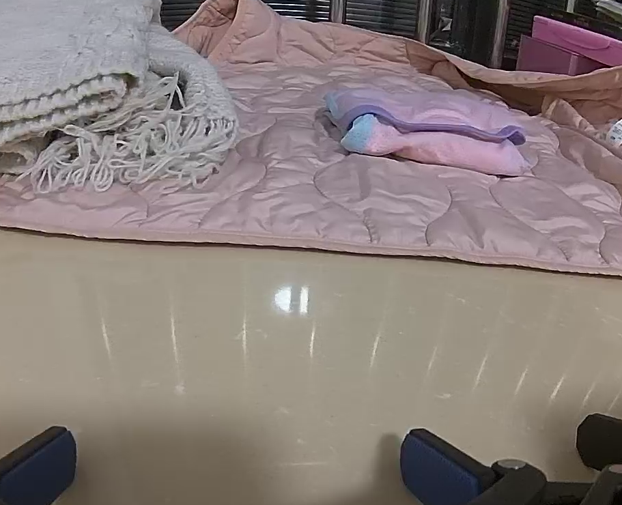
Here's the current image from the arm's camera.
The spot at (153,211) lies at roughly 0.265 metres from the camera.
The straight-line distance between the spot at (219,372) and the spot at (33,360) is 0.075 metres.
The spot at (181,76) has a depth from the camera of 0.340 metres.
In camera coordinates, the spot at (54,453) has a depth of 0.110 metres.
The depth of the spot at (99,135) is 0.299 metres.
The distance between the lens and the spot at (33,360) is 0.175 metres.
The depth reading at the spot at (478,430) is 0.168 metres.
